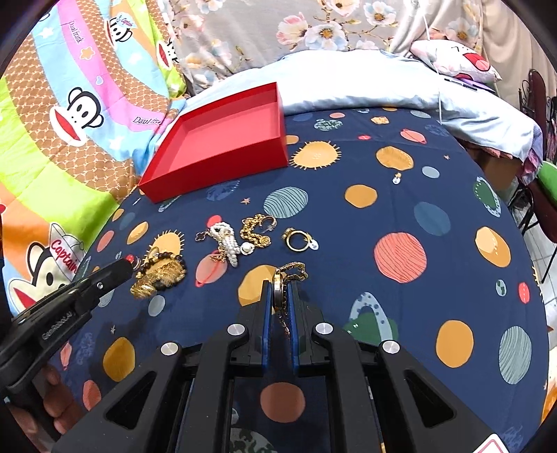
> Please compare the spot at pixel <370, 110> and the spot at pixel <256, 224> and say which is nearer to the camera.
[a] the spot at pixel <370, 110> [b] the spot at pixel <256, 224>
[b]
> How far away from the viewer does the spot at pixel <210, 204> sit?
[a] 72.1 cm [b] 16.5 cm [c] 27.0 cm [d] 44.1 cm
[c]
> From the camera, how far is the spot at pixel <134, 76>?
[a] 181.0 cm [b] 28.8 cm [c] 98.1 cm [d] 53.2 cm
[d]
